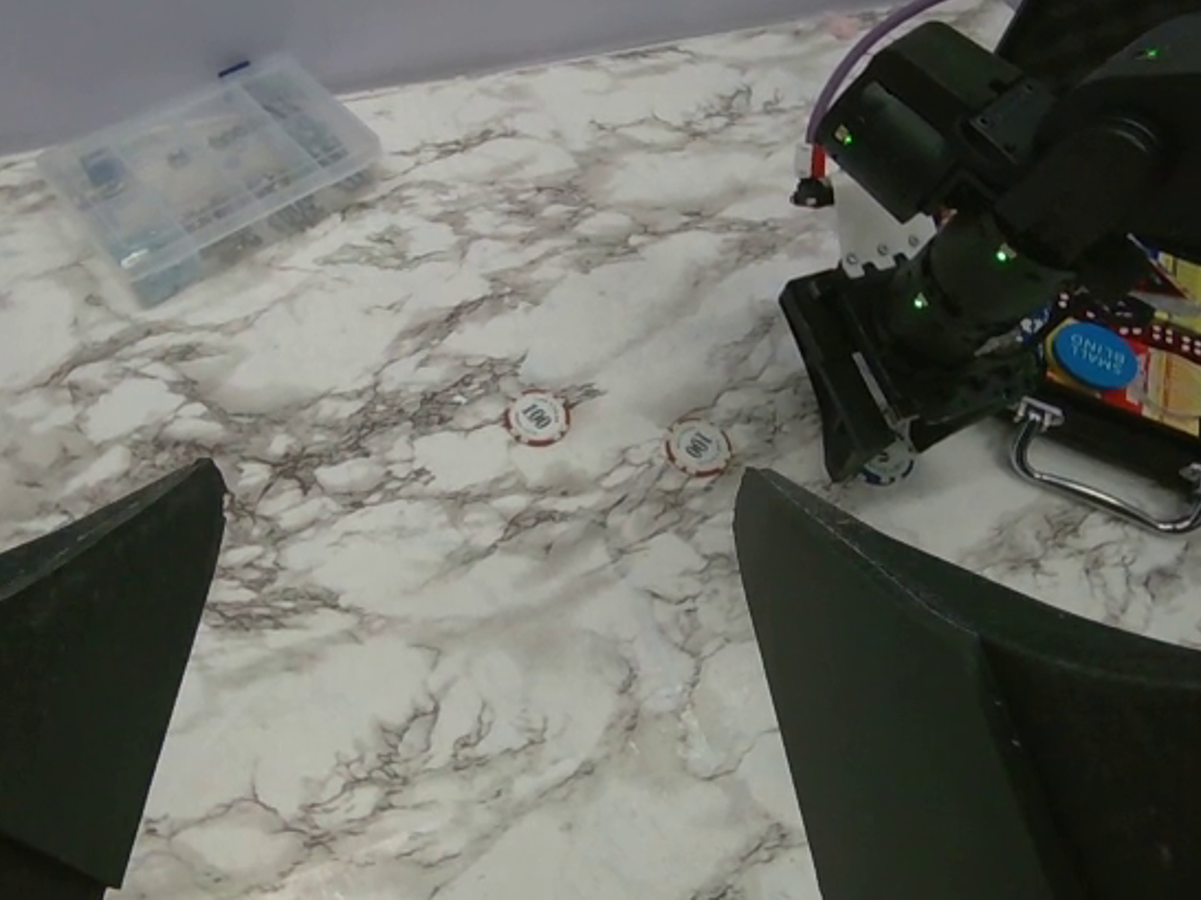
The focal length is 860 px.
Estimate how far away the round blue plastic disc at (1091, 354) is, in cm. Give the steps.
Actual size ≈ 5.2 cm
Endpoints: (1053, 339), (1135, 372)
Apparent size = √((1135 - 1053)² + (372 - 339)²) = 88 px
Depth = focal length · actual size / apparent size = 860 · 5.2 / 88 = 50.8 cm
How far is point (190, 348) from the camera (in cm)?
55.4
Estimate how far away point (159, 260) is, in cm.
54.5
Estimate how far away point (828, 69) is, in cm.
75.5
